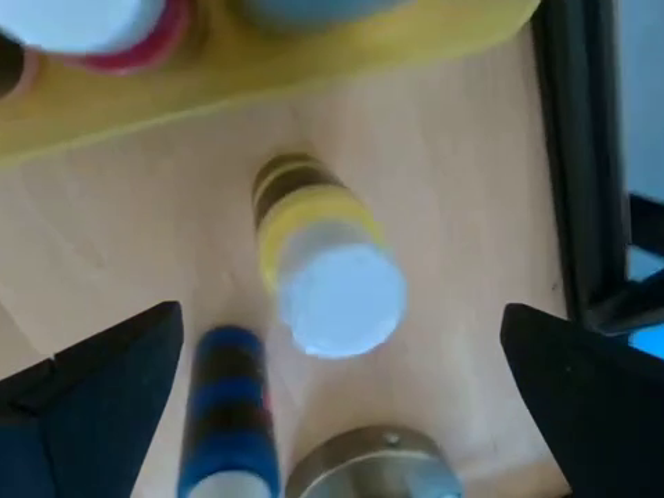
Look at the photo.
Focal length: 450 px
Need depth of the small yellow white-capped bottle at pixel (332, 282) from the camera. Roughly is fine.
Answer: Roughly 93 millimetres
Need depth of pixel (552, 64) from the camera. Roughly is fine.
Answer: Roughly 179 millimetres
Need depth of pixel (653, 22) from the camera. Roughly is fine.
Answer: Roughly 190 millimetres
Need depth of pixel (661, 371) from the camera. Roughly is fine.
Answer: Roughly 74 millimetres
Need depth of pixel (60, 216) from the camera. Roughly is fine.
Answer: Roughly 170 millimetres
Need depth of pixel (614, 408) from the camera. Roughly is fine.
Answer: Roughly 76 millimetres
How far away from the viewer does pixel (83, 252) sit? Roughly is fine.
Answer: Roughly 177 millimetres
